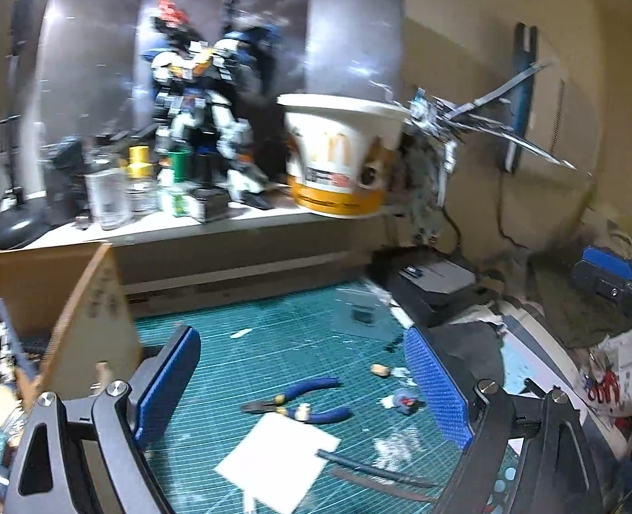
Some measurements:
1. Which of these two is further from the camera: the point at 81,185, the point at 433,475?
point at 81,185
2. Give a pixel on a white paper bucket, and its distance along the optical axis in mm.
339,151, 305 millimetres
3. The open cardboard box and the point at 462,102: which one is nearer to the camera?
open cardboard box
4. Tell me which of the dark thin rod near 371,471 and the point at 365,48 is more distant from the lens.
point at 365,48
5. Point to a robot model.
198,96
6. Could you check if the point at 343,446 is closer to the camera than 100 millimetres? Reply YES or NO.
NO
